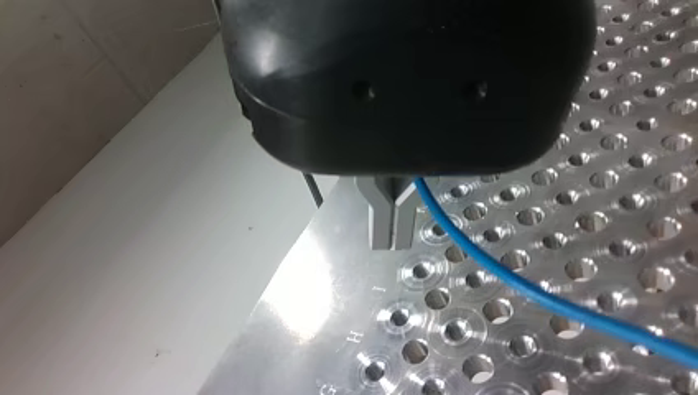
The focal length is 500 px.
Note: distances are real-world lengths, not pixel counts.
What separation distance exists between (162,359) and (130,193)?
87.1cm

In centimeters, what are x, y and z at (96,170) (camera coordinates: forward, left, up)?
(212.8, 109.4, 18.1)

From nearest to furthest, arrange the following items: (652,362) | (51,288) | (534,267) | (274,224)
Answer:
(652,362) → (534,267) → (274,224) → (51,288)

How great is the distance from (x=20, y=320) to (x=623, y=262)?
5.973 feet

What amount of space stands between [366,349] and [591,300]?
0.070 meters

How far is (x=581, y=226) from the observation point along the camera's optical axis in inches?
6.53

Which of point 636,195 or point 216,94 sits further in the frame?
point 216,94

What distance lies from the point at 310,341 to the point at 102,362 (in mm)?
1288

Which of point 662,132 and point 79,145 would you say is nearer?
point 662,132

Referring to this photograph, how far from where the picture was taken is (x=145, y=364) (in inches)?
47.00

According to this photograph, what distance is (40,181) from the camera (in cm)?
210.8

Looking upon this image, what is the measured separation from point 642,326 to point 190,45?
9.147ft

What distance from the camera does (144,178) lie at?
1898 mm

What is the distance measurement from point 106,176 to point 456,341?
85.16 inches

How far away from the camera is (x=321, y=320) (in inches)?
7.08

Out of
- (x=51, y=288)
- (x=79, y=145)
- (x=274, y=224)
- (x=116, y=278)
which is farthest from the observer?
(x=79, y=145)

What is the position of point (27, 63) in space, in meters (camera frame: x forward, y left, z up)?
(2.000, 1.309, 0.599)

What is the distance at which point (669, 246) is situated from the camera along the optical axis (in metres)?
0.149

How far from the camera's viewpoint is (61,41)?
2099 millimetres

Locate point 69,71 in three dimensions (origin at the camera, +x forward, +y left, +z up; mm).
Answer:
(2146, 1217, 606)

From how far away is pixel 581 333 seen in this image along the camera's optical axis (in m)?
0.141

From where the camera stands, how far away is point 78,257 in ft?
5.484

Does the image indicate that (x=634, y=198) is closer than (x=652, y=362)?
No
